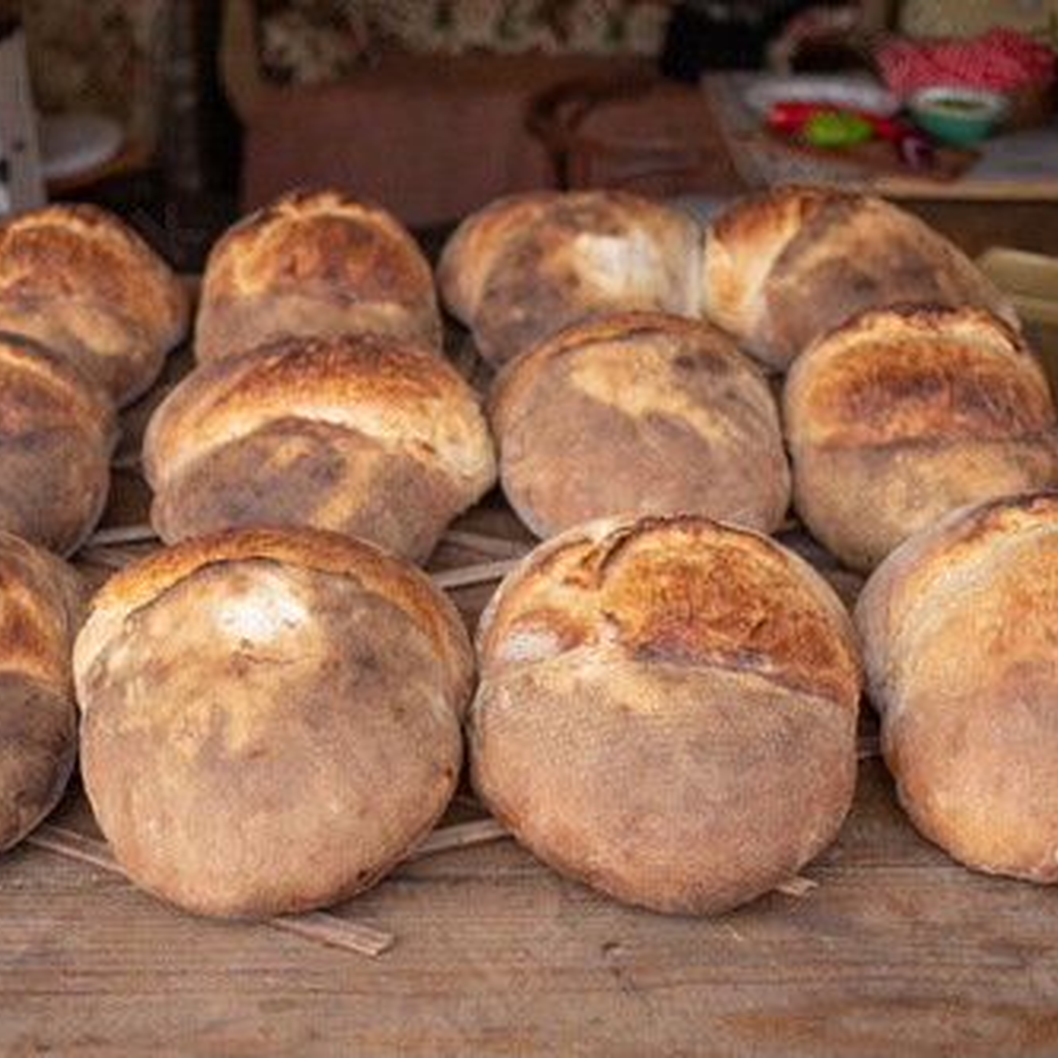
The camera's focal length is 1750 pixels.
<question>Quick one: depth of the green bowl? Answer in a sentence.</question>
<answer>I'd say 2.88 m.</answer>
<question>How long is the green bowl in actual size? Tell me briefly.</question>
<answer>About 0.17 m.</answer>
